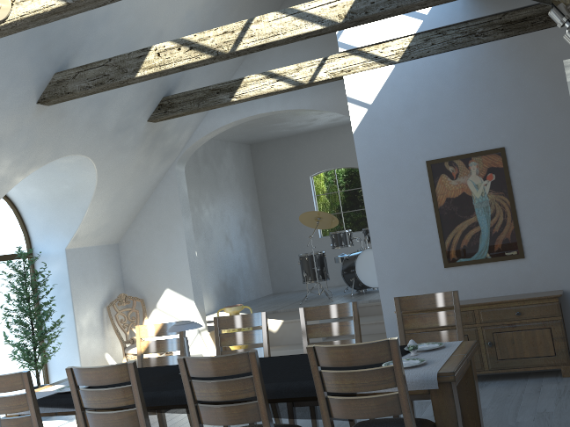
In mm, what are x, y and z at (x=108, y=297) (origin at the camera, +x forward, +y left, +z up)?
(10015, 2280, -1086)

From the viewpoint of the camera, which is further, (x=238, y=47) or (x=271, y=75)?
(x=271, y=75)

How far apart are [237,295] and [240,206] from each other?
5.67 feet

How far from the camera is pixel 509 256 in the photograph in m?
7.44

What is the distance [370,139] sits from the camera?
7.87m

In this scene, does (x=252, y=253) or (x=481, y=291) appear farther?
(x=252, y=253)

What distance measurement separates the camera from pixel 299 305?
11.9m

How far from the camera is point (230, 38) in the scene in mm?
6236

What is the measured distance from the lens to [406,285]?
779 centimetres

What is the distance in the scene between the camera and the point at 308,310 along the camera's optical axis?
6.08m

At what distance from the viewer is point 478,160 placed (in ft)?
24.7

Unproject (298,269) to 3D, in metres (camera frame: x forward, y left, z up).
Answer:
(15.02, -0.25, -1.06)

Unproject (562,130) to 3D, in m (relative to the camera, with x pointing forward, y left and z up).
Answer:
(7.25, -2.52, 0.76)

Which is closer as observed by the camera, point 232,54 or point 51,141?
point 232,54

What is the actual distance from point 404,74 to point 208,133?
309cm

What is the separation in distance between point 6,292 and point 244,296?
18.9 ft

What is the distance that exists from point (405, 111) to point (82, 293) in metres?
4.54

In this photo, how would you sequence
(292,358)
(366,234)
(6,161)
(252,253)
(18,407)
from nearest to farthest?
(18,407), (292,358), (6,161), (366,234), (252,253)

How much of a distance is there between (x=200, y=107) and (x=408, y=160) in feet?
7.78

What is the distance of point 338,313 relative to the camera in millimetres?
6010

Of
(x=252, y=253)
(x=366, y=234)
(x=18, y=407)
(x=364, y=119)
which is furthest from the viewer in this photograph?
(x=252, y=253)

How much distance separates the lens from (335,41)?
30.5ft

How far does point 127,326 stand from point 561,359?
5.36m
